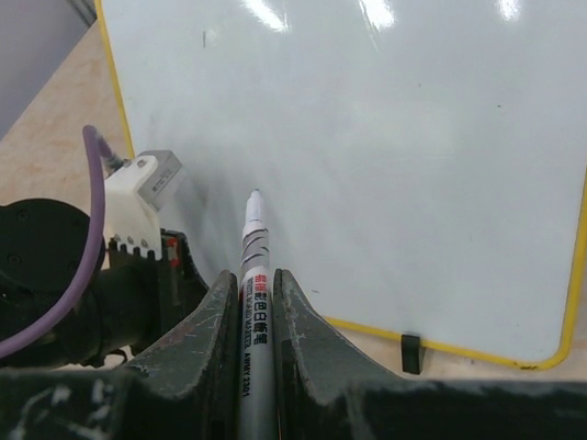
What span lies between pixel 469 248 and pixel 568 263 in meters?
0.053

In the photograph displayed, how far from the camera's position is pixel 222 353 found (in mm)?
81

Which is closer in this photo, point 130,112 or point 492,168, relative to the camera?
point 492,168

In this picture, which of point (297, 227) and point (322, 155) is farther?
point (297, 227)

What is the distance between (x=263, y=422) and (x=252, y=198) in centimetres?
11.6

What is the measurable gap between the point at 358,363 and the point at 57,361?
0.239m

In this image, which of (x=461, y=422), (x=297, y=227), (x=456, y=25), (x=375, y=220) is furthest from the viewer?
(x=297, y=227)

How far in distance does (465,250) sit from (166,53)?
248 mm

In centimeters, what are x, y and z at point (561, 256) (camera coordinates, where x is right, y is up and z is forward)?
(15.0, -2.0, 27.2)

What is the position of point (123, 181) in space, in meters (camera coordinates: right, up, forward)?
(-0.111, 0.025, 0.304)

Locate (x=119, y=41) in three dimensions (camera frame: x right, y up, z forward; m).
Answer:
(-0.134, 0.137, 0.356)

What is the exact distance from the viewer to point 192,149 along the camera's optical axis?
36.5 centimetres

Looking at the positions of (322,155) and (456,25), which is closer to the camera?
(456,25)

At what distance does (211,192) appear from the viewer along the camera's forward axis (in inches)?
14.75

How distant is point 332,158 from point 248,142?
6.5 centimetres

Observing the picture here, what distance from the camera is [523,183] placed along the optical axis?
26.8 cm

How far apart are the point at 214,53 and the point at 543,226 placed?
23.5cm

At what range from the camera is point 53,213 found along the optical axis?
24.4 cm

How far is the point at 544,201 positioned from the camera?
26.6 centimetres

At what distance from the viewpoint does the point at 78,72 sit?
0.796 m

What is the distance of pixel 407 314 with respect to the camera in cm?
33.4

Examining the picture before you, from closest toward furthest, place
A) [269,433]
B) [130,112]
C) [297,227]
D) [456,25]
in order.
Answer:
1. [269,433]
2. [456,25]
3. [297,227]
4. [130,112]

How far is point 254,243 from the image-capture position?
16.4 centimetres
